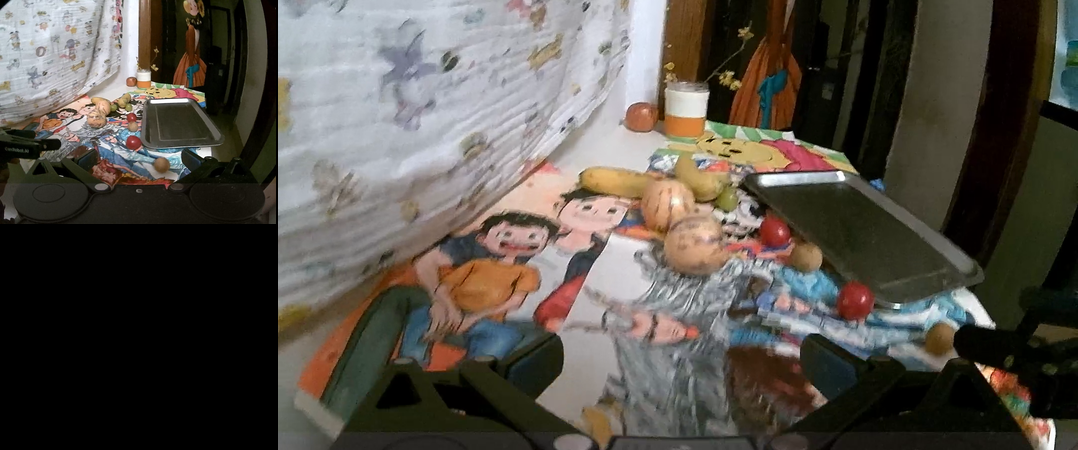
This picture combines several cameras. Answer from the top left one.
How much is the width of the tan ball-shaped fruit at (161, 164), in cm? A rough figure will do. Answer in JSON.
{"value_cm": 3}
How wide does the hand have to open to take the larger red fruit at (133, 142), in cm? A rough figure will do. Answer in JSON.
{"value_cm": 3}
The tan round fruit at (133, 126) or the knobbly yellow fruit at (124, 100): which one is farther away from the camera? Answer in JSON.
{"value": "knobbly yellow fruit"}
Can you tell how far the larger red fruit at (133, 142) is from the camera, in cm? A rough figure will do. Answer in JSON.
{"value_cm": 26}
